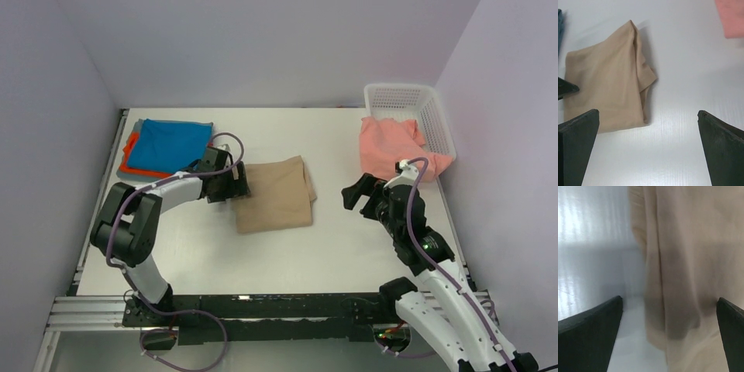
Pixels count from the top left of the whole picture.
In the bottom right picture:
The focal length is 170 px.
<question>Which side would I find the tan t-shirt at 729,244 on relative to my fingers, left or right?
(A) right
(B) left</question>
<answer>(A)</answer>
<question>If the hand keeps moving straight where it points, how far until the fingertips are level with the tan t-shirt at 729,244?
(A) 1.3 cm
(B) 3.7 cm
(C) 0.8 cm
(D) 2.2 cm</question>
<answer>(B)</answer>
